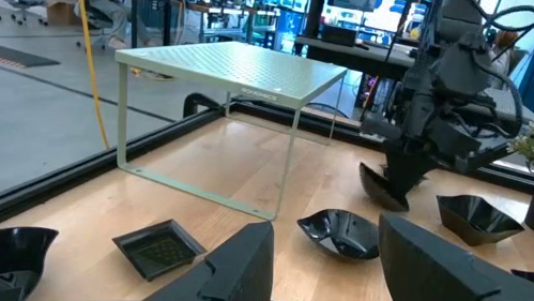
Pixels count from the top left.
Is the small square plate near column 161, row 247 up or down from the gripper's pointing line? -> down
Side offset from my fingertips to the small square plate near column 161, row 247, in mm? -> left by 133 millimetres
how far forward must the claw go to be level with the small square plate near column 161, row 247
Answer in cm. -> 18.3 centimetres
